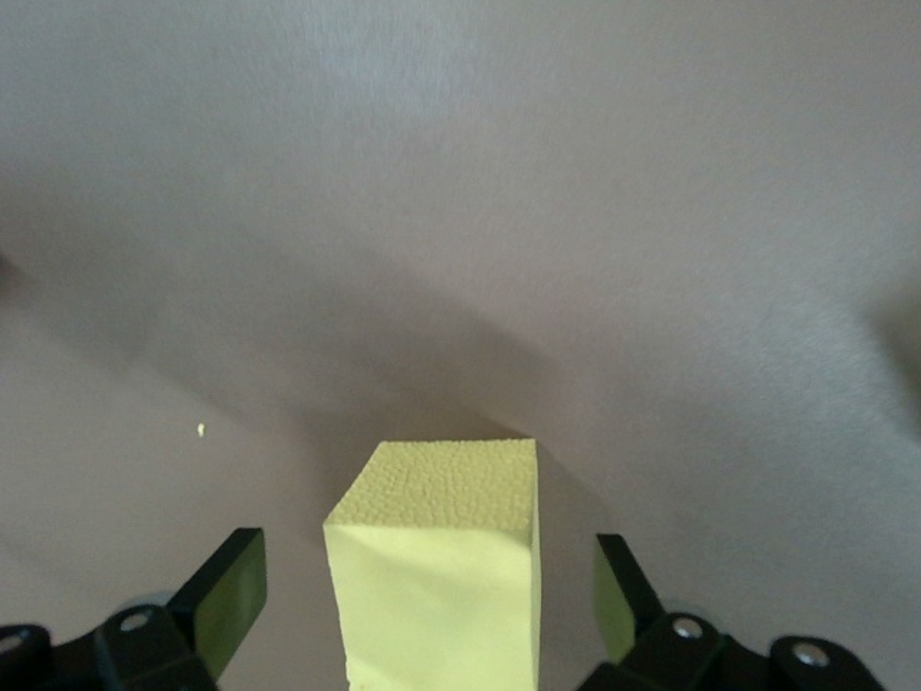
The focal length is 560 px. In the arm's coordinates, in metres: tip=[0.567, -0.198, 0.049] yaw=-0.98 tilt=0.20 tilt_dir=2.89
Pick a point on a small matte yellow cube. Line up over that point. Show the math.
Small matte yellow cube: pixel (433, 543)
Spot straight below the gripper: (430, 562)
Offset right in the picture: about 0.003 m
Offset up in the picture: about 0.009 m
Picture right, in the arm's axes = (cos(yaw), sin(yaw)) = (cos(-0.98), sin(-0.98)) = (0.557, -0.830)
Picture up, in the arm's axes = (-sin(yaw), cos(yaw)) = (0.830, 0.557)
Move = offset right * picture right + offset up * picture up = 0.003 * (0.557, -0.830) + 0.009 * (0.830, 0.557) = (0.009, 0.003) m
Target = tip + move = (0.567, -0.198) + (0.009, 0.003) = (0.576, -0.195) m
Distance to move = sqrt(0.009^2 + 0.003^2) = 0.009 m
Lined up already (within 0.02 m)? 0.009 < 0.02, so yes
